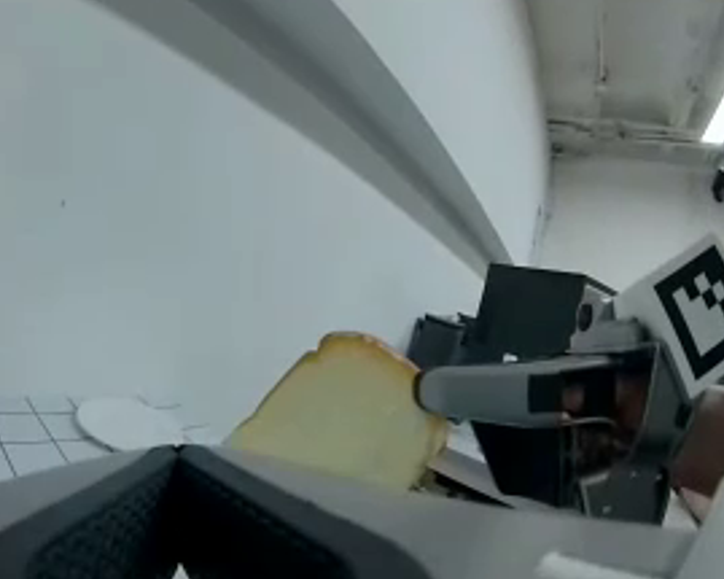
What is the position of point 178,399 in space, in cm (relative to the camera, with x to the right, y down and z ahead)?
(-31.5, 20.8, 67.2)

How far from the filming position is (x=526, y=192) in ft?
8.977

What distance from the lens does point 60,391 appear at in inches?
17.99

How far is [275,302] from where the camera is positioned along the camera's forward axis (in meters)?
0.856

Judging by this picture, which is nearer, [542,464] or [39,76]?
[542,464]

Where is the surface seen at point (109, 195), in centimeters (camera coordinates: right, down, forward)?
(-32.9, -12.8, 45.9)

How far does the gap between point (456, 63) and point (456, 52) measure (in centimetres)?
3.6

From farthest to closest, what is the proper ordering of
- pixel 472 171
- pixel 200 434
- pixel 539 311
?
1. pixel 472 171
2. pixel 539 311
3. pixel 200 434

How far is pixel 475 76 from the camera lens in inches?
53.69

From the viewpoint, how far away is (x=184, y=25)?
0.497m

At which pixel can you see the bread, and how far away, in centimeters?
(345, 410), 26.1 centimeters

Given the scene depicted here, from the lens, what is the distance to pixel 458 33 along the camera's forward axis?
1.180 meters

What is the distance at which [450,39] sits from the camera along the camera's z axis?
111.4cm

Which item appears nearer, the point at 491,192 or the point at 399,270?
the point at 399,270

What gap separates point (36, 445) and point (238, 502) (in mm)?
427

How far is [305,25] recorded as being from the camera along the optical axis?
650 mm

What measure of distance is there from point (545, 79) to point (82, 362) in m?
3.579

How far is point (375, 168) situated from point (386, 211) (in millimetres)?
154
